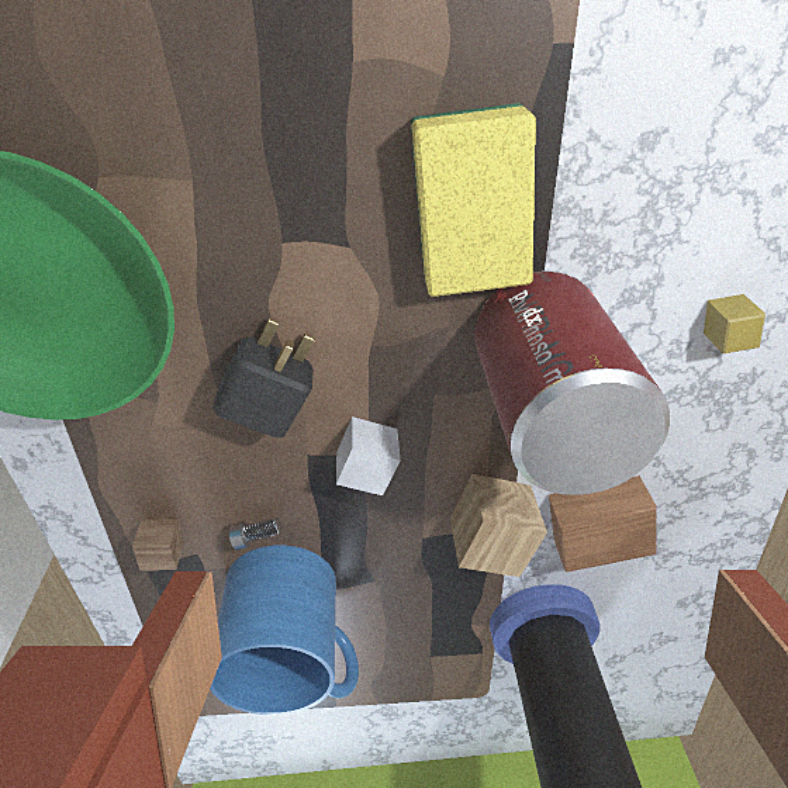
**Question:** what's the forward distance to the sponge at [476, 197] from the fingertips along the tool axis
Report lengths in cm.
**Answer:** around 23.6 centimetres

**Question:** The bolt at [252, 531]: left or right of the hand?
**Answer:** left

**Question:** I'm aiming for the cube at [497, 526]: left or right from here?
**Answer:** right

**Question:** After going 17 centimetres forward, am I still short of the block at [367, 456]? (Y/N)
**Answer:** Y

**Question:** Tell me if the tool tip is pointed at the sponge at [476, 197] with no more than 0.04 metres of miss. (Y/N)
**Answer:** N

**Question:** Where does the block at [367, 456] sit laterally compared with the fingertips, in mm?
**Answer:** left: 31 millimetres

